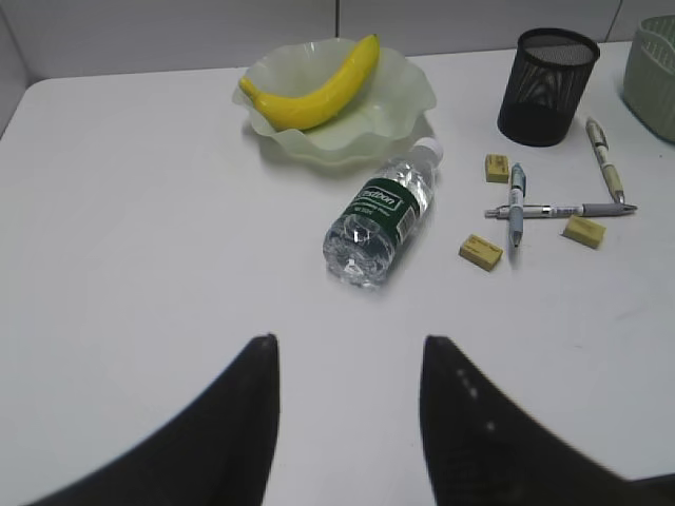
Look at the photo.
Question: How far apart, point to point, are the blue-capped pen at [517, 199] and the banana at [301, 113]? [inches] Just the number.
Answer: 9.7

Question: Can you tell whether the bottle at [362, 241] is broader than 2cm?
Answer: yes

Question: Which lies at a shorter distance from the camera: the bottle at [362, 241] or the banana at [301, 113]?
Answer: bottle

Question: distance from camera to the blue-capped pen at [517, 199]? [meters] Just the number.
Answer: 0.492

